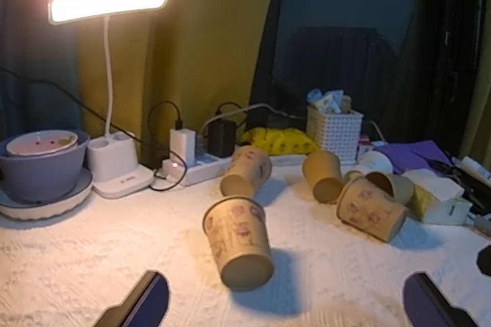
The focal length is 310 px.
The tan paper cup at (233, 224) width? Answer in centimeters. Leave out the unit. 5.7
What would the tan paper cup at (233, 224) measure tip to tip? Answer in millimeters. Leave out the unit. 99
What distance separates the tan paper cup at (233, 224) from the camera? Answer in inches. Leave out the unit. 11.9
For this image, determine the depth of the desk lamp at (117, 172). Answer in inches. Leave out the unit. 18.2
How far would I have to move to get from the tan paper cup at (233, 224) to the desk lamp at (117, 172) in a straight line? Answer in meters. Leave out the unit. 0.284
